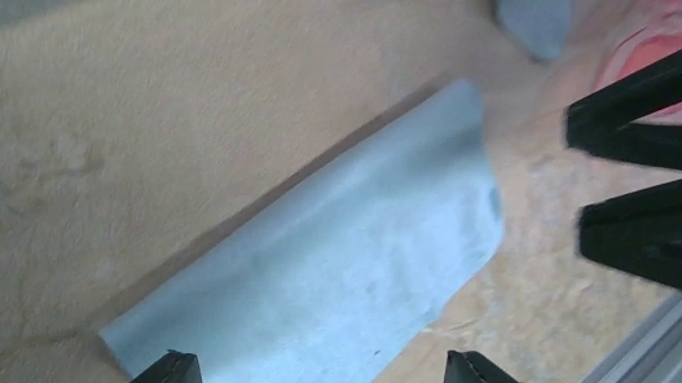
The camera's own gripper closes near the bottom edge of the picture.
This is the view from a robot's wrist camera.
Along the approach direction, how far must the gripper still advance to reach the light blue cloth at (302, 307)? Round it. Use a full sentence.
The light blue cloth at (302, 307) lies ahead of the gripper tips, along the gripper axis, by 5 cm.
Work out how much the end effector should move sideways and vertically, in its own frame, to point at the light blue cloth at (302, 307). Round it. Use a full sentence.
The in-plane displacement from the gripper axis to the light blue cloth at (302, 307) amounts to 1 cm to the left and 2 cm down.
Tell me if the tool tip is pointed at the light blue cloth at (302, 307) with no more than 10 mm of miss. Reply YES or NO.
NO
